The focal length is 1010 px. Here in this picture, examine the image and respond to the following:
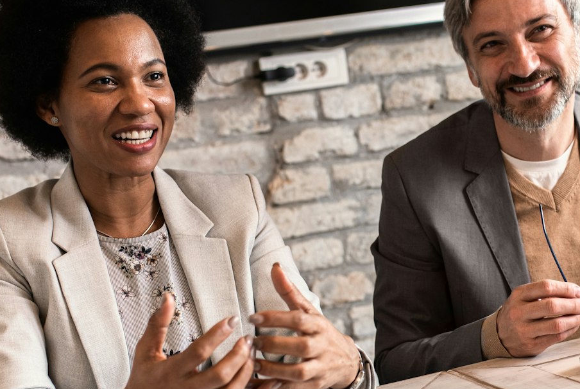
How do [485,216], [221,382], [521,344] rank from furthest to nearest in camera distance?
[485,216] > [521,344] > [221,382]

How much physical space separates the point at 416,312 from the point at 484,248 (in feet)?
0.62

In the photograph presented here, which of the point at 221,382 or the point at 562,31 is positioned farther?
the point at 562,31

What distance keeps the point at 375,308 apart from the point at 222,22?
1.13 metres

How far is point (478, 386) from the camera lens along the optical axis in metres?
1.55

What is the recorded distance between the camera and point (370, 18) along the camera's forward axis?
2.98 m

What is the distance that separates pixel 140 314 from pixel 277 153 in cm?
119

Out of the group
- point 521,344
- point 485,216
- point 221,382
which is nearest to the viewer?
point 221,382

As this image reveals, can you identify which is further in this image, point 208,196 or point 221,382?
point 208,196

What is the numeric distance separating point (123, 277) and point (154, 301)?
0.24ft

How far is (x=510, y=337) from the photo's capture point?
1.68 m

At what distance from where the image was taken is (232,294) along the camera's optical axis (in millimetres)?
1833

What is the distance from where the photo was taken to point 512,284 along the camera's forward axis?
1.98 m

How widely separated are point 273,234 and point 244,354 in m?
0.59

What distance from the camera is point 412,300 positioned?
2036 mm

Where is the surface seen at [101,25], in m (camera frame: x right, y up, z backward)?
(-0.34, 0.31, -1.95)

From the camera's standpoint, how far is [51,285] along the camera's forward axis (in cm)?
172

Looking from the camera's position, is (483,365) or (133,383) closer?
(133,383)

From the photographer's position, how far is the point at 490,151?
2.09 meters

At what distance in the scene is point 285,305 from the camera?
185 centimetres

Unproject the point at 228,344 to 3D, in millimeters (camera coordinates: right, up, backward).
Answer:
(-107, -264, -1792)

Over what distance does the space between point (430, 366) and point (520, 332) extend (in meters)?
0.27

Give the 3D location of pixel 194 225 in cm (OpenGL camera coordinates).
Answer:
(-17, -6, -188)
